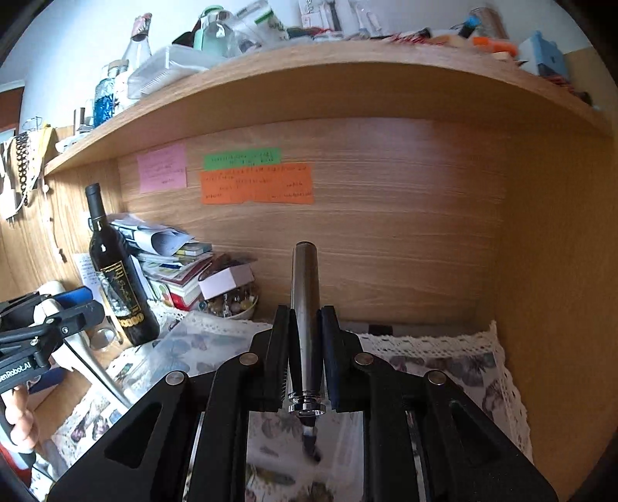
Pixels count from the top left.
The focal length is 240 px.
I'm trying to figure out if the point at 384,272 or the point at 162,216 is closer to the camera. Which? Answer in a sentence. For the point at 384,272 versus the point at 162,216, closer to the camera is the point at 384,272.
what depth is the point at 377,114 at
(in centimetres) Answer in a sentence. The z-distance from the camera to the point at 377,114 is 25.7 cm.
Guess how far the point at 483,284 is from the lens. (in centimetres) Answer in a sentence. In camera coordinates, the point at 483,284 has a depth of 32.3 cm.
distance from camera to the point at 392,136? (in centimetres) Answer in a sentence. The distance from the camera to the point at 392,136 is 28.2 cm.
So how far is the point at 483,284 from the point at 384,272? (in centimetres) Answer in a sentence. The straight-line distance between the point at 483,284 and the point at 384,272 is 18.6 cm.
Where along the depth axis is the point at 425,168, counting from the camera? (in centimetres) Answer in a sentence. In camera coordinates, the point at 425,168 has a depth of 28.8 cm.
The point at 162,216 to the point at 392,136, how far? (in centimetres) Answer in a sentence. The distance from the point at 162,216 to the point at 392,136 is 45.9 cm.
